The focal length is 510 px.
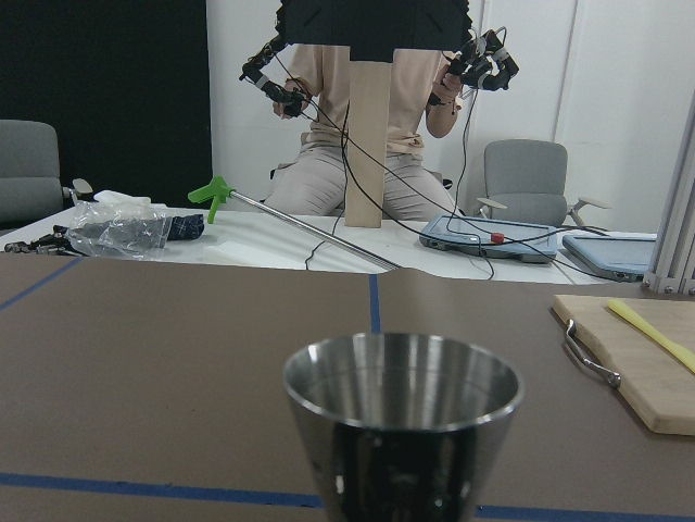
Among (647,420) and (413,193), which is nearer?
(647,420)

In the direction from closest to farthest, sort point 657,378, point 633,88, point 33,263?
point 657,378
point 33,263
point 633,88

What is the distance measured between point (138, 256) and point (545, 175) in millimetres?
2057

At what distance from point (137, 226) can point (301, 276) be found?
1.568ft

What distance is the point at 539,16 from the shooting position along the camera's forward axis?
2328mm

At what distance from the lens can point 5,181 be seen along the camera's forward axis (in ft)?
7.017

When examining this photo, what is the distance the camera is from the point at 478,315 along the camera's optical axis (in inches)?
22.68

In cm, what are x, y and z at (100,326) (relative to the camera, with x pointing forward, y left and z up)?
(50.9, 24.9, -6.3)

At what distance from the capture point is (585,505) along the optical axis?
0.318 metres

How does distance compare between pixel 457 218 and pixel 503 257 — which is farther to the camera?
pixel 457 218

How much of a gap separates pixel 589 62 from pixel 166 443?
8.668ft

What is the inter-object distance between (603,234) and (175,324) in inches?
43.19

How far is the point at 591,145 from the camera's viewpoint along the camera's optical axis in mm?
2530

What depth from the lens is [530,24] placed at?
2338 millimetres

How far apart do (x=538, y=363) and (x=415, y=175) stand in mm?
1181

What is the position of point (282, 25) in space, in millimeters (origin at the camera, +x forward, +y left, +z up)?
(1148, 148, 541)

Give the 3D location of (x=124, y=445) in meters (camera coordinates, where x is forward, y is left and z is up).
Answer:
(0.350, 0.155, -0.126)

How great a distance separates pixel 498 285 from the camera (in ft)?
2.187

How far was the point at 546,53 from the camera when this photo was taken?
2.383 m

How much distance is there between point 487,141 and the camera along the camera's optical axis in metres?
2.516

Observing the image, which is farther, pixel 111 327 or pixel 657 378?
pixel 111 327

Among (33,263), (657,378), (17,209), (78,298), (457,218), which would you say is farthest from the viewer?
(17,209)

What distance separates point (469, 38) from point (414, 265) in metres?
0.561
